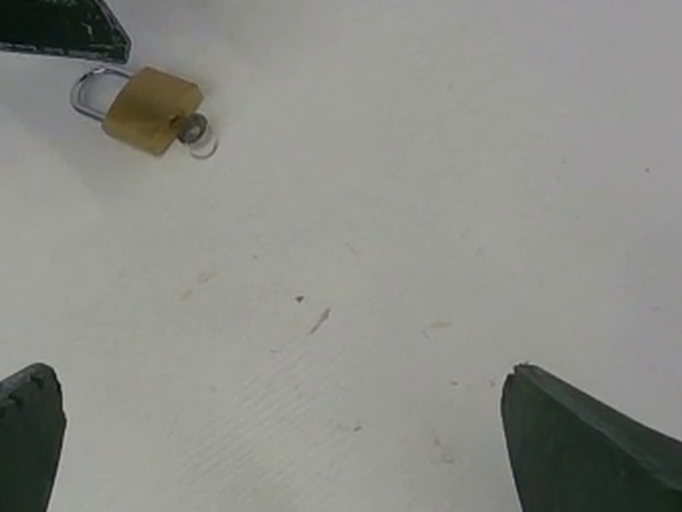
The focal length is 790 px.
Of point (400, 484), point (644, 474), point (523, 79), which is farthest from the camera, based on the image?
point (523, 79)

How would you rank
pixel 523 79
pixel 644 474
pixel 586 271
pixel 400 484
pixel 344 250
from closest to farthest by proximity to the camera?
pixel 644 474 < pixel 400 484 < pixel 586 271 < pixel 344 250 < pixel 523 79

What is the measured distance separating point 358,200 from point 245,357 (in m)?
0.100

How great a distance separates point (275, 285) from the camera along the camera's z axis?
393 mm

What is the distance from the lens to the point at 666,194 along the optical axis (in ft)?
1.247

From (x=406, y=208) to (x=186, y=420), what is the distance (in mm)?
151

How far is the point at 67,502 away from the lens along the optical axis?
358mm

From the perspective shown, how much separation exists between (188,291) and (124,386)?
0.190 feet

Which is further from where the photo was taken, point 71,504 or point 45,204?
point 45,204

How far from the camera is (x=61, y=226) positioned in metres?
0.435

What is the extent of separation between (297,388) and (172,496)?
0.249 feet

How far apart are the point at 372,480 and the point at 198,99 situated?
24.1 cm

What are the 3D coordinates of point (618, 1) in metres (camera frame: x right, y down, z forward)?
(0.149, -0.138, 0.439)

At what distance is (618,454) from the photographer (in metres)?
0.101

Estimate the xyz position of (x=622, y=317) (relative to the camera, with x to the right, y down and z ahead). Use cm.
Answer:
(12.5, 2.8, 35.6)

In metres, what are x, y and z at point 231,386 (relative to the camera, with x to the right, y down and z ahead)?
(-0.053, 0.062, 0.372)

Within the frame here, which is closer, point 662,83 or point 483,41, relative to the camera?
point 662,83

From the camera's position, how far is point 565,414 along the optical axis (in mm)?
119

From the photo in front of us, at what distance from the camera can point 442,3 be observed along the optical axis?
0.462m

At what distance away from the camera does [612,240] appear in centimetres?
37.4

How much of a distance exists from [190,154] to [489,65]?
0.171 m

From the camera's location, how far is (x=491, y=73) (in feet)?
1.416

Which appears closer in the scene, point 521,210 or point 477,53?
point 521,210
